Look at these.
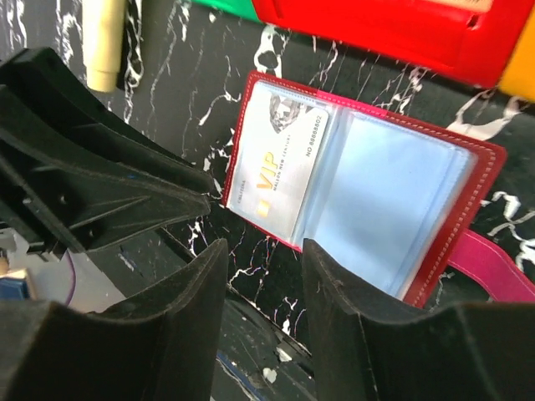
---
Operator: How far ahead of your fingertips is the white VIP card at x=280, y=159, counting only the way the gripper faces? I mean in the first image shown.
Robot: 3.0 in
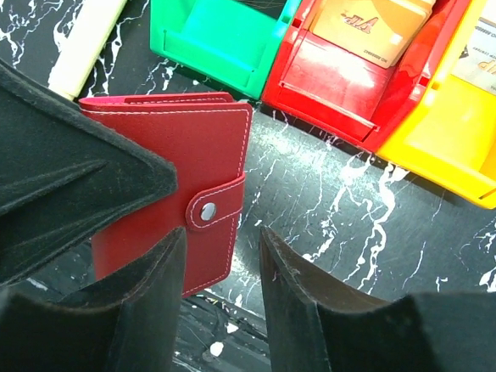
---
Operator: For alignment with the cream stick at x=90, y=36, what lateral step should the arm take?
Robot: 5.4 in left
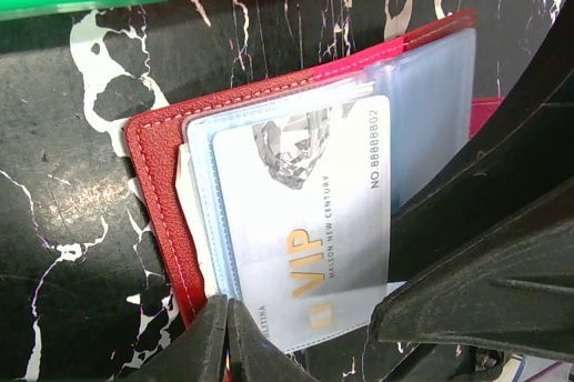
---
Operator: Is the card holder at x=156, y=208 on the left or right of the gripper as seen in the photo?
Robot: left
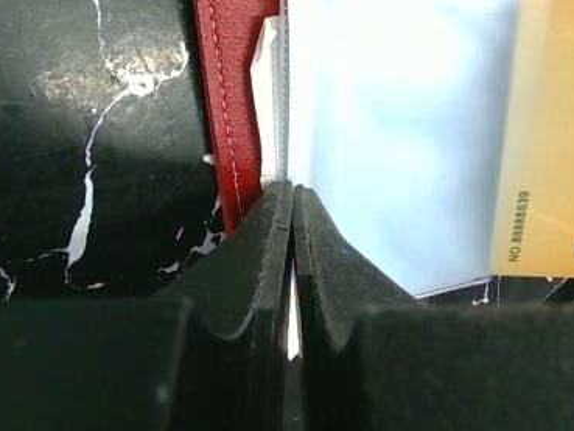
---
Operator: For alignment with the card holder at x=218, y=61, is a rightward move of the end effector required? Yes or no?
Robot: no
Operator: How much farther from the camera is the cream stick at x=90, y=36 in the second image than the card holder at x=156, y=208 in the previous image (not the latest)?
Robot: 8.2 in
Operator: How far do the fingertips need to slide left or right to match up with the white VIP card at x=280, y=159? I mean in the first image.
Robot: 0.4 in right
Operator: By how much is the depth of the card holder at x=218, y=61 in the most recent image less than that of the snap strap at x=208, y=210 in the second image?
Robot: 1.3 in
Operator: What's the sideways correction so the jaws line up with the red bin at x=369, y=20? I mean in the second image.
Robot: 5.4 in right
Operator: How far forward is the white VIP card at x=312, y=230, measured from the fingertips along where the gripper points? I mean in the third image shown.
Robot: 0.6 in
